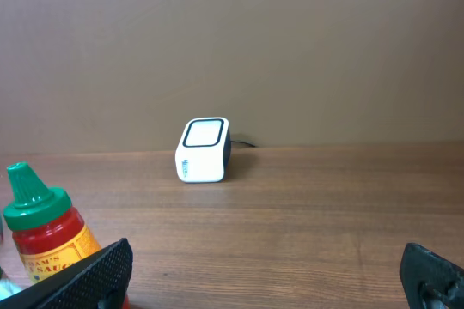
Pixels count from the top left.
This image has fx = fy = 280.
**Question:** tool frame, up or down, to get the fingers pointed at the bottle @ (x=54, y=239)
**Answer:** down

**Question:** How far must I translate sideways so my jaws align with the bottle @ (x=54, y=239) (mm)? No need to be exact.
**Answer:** 157 left

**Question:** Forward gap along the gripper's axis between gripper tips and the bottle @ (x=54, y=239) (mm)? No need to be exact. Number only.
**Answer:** 86

